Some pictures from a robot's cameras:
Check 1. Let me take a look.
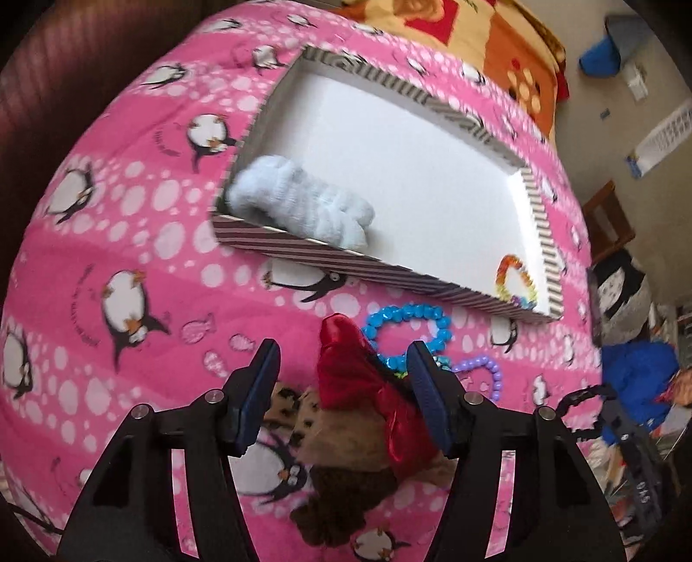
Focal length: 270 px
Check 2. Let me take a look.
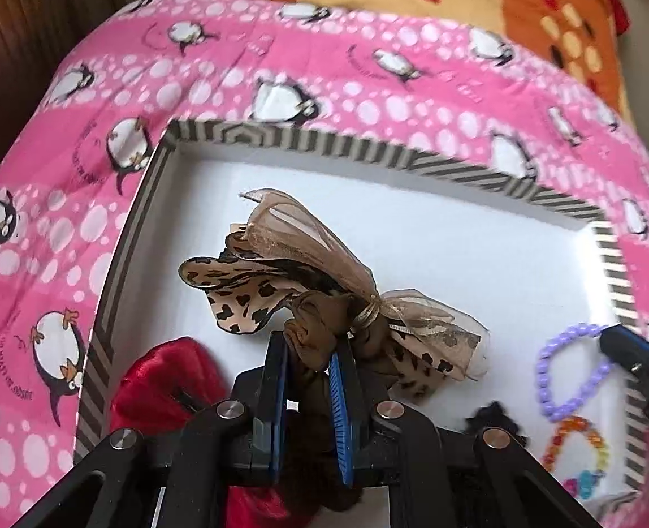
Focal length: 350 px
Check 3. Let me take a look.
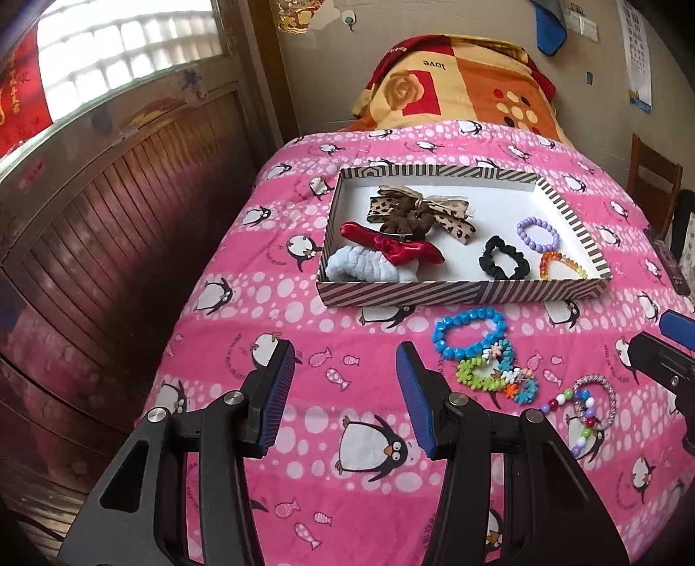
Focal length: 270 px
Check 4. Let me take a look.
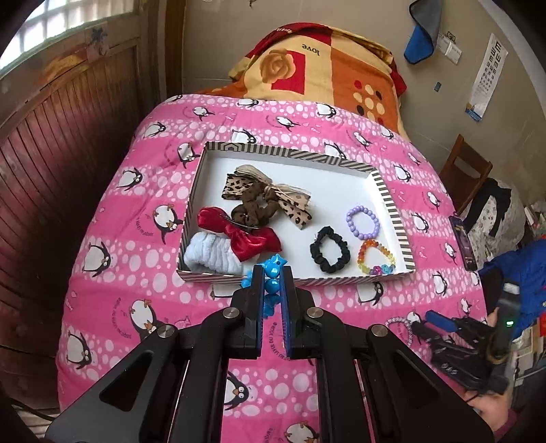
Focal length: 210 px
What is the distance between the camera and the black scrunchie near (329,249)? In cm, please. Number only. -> 29.3
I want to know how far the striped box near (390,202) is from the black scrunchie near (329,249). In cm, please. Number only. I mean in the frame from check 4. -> 15.8
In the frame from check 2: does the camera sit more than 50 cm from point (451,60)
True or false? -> false
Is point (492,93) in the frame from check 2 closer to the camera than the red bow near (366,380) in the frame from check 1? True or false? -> false
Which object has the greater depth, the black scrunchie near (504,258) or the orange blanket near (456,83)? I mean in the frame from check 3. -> orange blanket
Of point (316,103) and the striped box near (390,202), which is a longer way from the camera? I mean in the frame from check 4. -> point (316,103)
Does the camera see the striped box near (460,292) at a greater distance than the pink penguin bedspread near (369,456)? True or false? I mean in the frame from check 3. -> true
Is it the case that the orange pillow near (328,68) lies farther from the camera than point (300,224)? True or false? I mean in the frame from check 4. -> true
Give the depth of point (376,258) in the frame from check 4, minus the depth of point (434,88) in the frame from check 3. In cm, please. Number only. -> -17.5
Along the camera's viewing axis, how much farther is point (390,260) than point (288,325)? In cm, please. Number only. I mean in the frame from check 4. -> 22.6
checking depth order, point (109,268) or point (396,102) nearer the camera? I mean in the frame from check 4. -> point (109,268)
